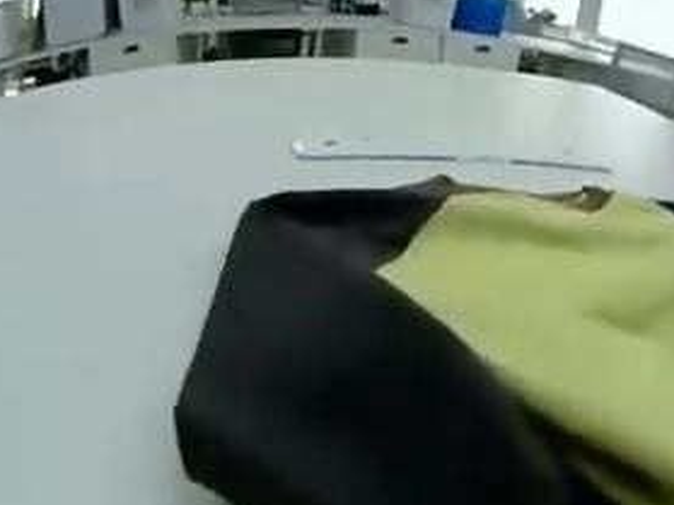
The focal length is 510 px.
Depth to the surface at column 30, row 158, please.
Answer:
Roughly 43.7 centimetres
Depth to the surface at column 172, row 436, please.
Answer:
Roughly 15.5 centimetres
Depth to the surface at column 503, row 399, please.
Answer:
Roughly 13.2 centimetres
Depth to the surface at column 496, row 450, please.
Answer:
Roughly 11.9 centimetres
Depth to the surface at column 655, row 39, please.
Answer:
Roughly 451.2 centimetres
